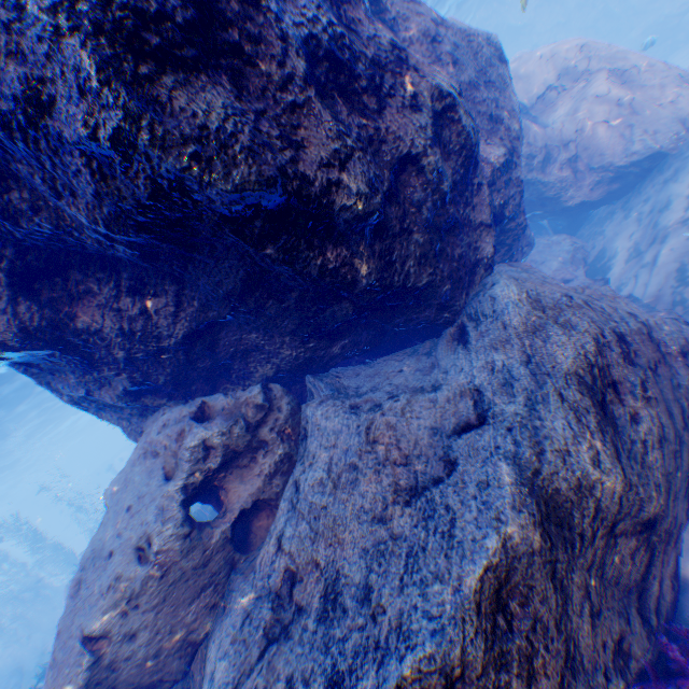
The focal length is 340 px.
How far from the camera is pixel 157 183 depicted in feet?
7.62

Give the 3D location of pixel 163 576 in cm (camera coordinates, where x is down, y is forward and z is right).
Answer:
(259, 384, -202)

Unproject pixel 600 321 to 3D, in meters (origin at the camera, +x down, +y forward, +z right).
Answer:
(-0.28, 4.19, 3.11)

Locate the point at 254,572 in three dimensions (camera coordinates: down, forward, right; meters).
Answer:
(2.52, 3.82, -1.00)

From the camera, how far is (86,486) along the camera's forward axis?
5028 cm

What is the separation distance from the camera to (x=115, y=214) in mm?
2510

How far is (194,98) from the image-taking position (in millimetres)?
2189

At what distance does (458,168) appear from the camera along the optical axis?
427 centimetres

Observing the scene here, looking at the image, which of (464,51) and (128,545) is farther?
(464,51)

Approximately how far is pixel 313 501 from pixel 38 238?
367 cm

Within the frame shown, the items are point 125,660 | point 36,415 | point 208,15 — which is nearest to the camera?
point 208,15

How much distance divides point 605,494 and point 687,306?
5.61 metres

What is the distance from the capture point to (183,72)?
2133mm

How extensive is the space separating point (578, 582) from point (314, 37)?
4.99m

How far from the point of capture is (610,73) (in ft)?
33.2

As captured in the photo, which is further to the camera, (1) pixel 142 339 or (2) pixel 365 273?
(1) pixel 142 339

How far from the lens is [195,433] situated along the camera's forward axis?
4211mm

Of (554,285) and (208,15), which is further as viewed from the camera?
(554,285)

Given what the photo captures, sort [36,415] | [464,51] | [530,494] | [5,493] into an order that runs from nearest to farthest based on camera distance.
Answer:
1. [530,494]
2. [464,51]
3. [36,415]
4. [5,493]

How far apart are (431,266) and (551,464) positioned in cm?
244

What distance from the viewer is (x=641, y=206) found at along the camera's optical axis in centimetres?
891

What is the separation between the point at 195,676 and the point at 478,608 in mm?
3646

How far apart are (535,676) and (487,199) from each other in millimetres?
5266
